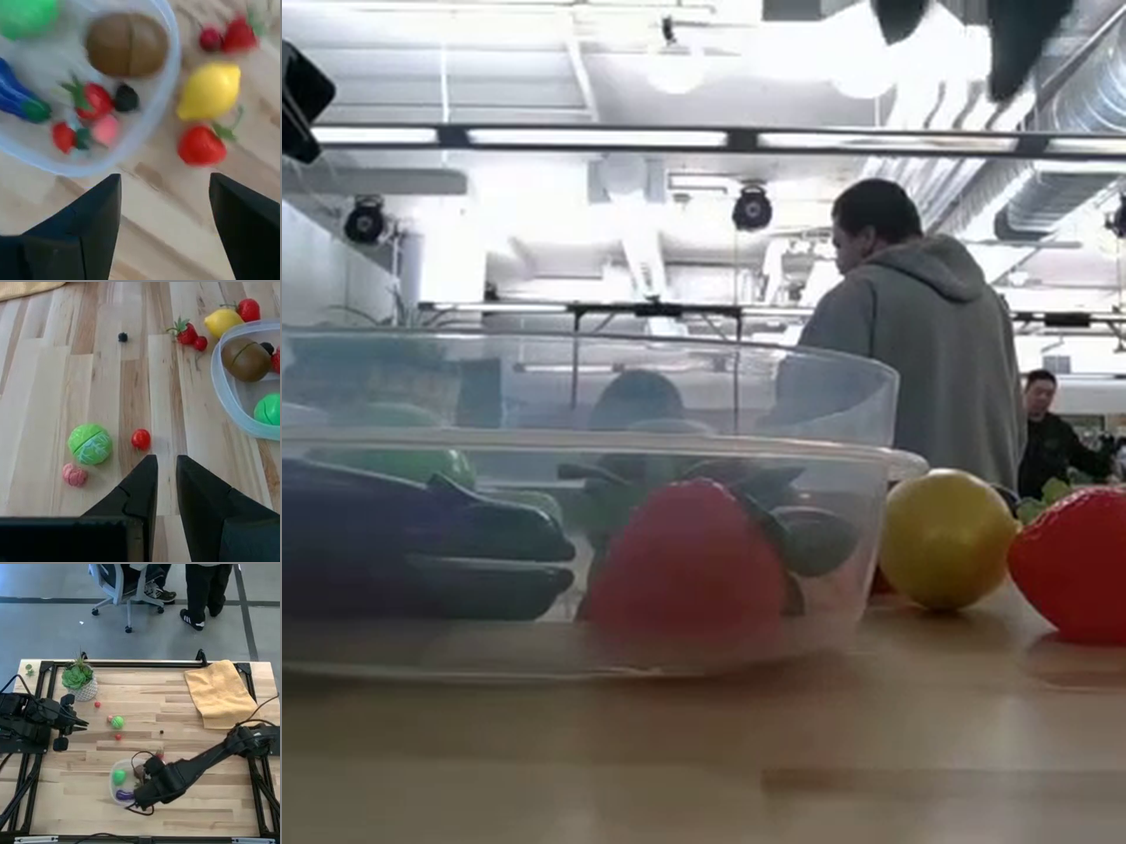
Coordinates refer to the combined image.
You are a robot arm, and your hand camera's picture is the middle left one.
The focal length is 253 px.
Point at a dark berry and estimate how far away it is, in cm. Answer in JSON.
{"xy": [123, 337], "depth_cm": 39.7}
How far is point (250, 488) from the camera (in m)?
0.289
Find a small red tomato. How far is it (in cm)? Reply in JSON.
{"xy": [140, 440], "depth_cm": 31.1}
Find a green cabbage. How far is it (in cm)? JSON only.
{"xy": [89, 444], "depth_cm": 29.1}
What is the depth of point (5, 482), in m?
0.312
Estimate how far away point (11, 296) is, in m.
0.473
